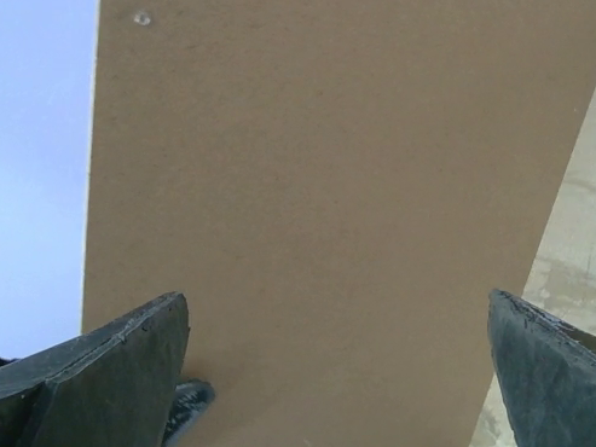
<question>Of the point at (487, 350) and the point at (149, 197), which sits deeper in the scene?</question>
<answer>the point at (487, 350)</answer>
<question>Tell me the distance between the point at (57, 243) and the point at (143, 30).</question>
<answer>742 mm</answer>
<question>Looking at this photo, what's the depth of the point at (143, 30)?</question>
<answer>172 mm</answer>
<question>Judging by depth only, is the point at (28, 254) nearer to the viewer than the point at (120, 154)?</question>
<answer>no</answer>
